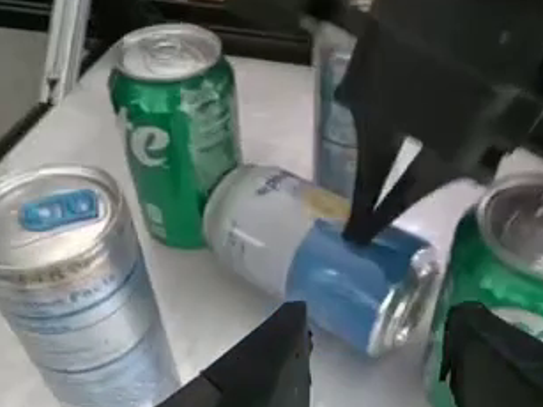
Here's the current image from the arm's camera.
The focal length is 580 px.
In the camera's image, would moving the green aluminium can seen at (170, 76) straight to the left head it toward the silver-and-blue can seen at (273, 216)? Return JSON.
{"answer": "no"}
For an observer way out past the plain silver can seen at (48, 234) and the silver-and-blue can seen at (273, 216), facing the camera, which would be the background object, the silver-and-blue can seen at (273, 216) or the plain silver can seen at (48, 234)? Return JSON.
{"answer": "the plain silver can"}
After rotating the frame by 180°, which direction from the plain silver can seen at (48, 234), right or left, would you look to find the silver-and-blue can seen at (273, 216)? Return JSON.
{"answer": "left"}
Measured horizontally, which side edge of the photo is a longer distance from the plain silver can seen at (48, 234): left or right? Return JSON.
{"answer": "right"}
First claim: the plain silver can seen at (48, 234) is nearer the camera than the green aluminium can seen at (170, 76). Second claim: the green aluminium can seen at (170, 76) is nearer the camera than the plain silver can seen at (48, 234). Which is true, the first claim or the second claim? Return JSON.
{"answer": "the first claim"}
